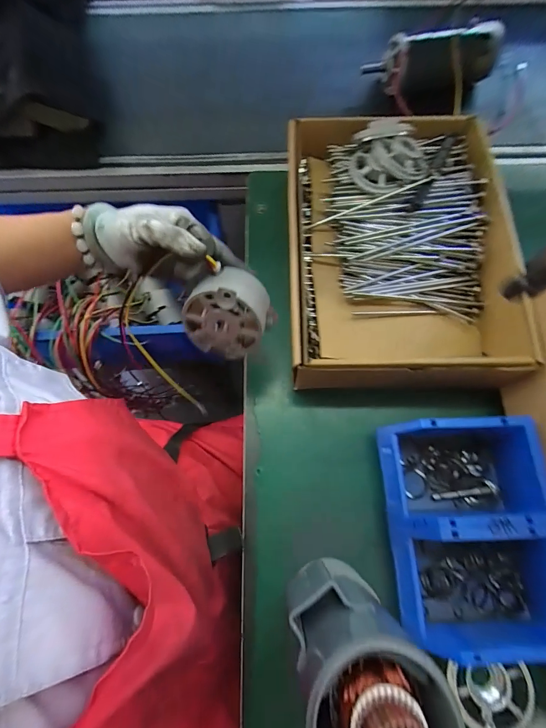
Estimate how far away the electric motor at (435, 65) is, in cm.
62.1
